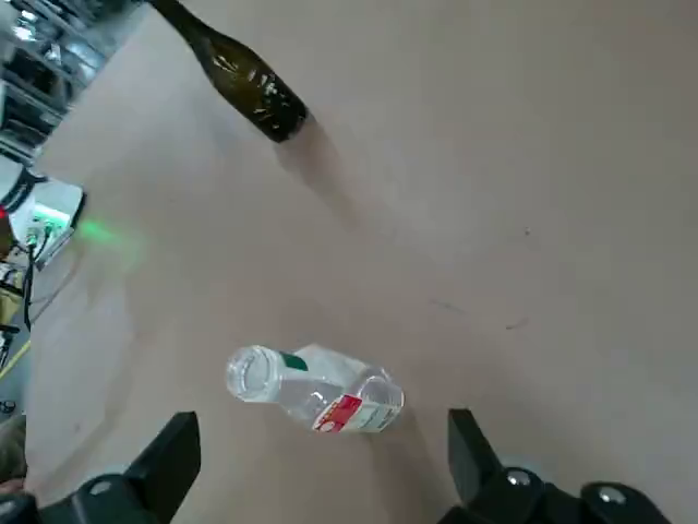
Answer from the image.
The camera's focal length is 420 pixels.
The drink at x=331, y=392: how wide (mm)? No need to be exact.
63
